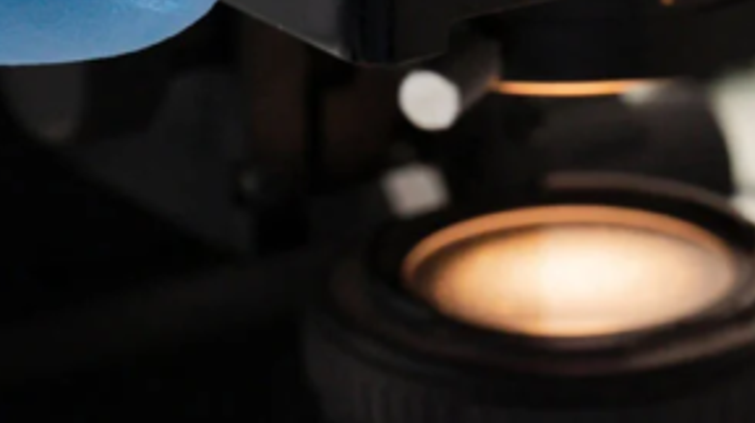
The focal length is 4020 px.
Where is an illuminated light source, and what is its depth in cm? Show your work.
Location: (573, 270)
Endpoints: (403, 272), (738, 270)
Size in the image = sqrt((738 - 403)**2 + (272 - 270)**2) = 335 px
Physical size ~ 3.8 cm
Distance = focal length * physical size / size in the image = 4020 * 3.8 / 335 = 45.6 cm
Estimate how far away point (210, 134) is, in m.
0.48
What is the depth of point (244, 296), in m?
0.49
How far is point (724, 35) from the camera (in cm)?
42.7
